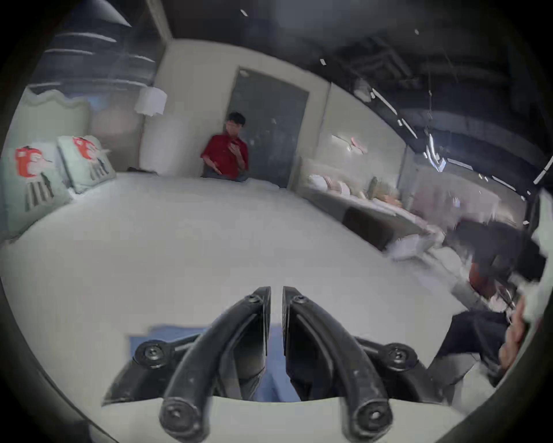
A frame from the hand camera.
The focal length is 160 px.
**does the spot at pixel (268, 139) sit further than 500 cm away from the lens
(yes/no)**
no

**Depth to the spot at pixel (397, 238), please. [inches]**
Looks like 56.6 in.

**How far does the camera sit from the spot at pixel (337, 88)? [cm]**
I'd say 262.1 cm.

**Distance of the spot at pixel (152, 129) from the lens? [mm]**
1859 mm, roughly.

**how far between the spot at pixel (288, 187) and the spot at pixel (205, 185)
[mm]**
I'd say 2397 mm.

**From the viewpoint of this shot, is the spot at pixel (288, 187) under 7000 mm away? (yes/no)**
yes

